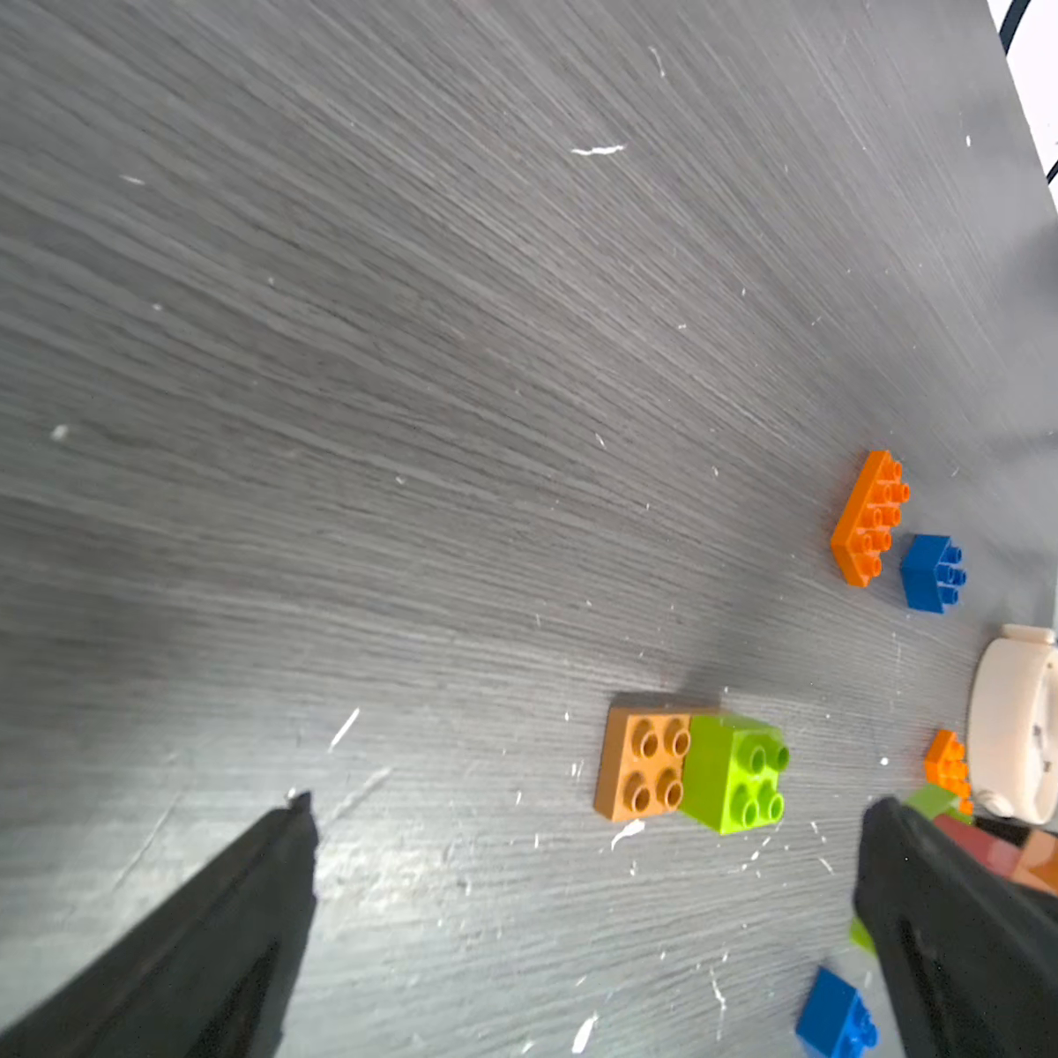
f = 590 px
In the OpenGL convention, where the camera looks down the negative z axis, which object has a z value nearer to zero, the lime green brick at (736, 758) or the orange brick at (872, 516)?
The lime green brick

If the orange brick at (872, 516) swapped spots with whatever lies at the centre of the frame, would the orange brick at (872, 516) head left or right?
Left

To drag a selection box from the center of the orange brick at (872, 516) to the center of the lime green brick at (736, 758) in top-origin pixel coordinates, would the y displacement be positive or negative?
Positive

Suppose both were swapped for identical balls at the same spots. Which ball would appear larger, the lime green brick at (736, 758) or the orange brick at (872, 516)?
The lime green brick

